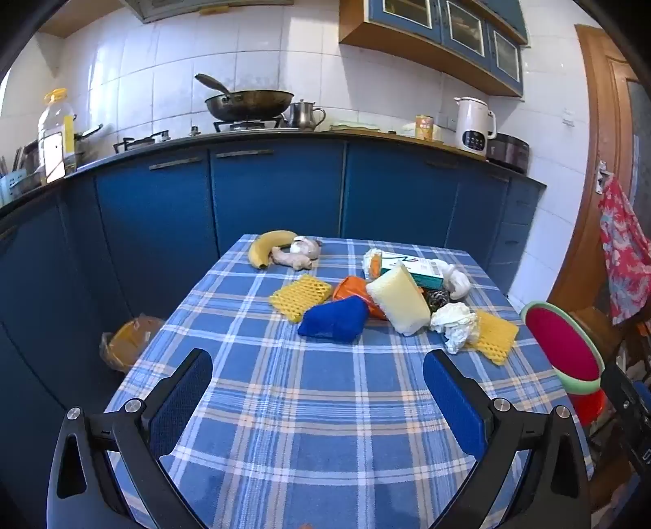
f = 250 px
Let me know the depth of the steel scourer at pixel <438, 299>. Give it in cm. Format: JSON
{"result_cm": 32.3}
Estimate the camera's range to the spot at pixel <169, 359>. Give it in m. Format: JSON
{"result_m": 0.242}
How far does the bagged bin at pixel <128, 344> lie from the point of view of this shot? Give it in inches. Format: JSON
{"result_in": 25.4}
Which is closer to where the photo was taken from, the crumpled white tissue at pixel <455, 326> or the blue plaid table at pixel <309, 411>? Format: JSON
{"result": "blue plaid table"}
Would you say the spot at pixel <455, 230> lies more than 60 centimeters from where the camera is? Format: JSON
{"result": true}
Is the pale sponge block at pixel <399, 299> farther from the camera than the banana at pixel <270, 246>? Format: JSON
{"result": false}
